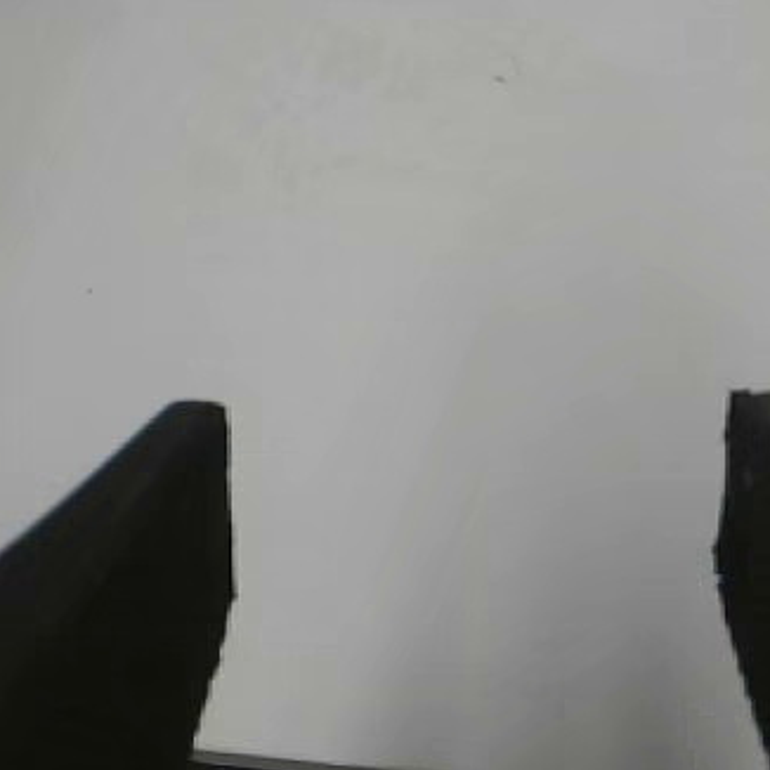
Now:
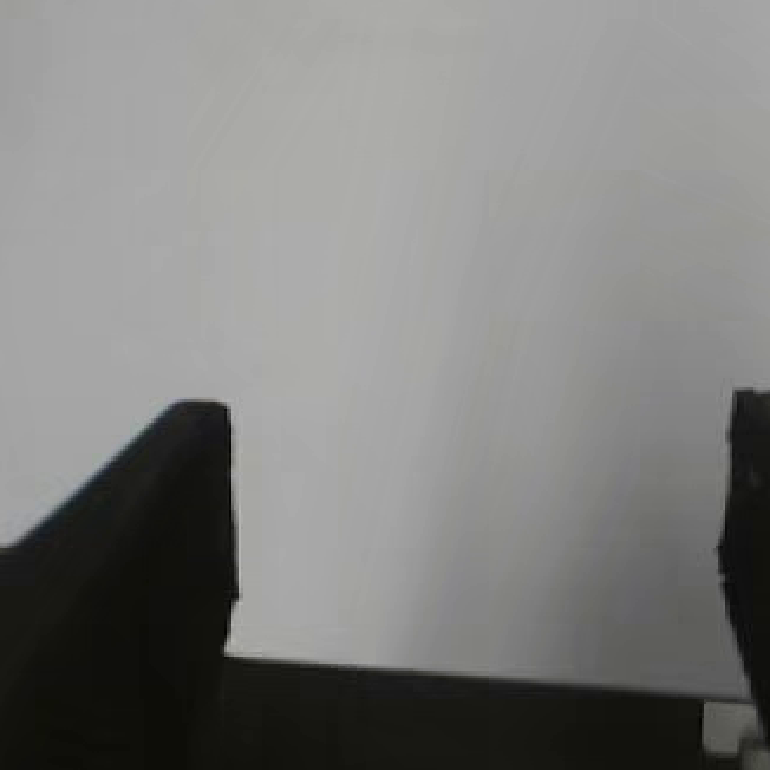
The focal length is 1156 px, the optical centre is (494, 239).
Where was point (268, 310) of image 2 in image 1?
[249, 410]
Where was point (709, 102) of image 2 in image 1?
[675, 239]
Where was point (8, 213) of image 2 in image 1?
[3, 311]
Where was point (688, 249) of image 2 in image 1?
[654, 369]
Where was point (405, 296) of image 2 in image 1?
[382, 402]
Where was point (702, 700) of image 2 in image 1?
out of view
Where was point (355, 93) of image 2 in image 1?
[345, 216]
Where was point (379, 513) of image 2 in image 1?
[346, 610]
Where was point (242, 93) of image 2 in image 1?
[238, 211]
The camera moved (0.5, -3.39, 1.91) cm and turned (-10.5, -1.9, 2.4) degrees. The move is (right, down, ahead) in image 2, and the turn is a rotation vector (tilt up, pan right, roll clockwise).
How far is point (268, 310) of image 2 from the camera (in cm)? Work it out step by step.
In image 1: (249, 410)
Lens distortion: small
Without the rotation = (249, 410) rotated by (10.5, 1.9, -2.4) degrees = (294, 206)
Parallax in y = 206 - 310 = -104 px
Pixels from centre = 206 - 239 = -33 px
Depth = (focal length · move down - pixels from centre · move ahead) / parallax = (1156 · (-3.39) - (-33) · 1.91) / (-104) = (-3918.84 - (-63.03)) / (-104) = -3855.81 / (-104) = 37.1 cm
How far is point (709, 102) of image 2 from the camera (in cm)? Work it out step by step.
In image 1: (675, 239)
Lens distortion: small
Without the rotation = (675, 239) rotated by (10.5, 1.9, -2.4) degrees = (713, 15)
Parallax in y = 15 - 102 = -87 px
Pixels from centre = 15 - 239 = -224 px
Depth = (focal length · move down - pixels from centre · move ahead) / parallax = (1156 · (-3.39) - (-224) · 1.91) / (-87) = (-3918.84 - (-427.84)) / (-87) = -3491 / (-87) = 40.1 cm
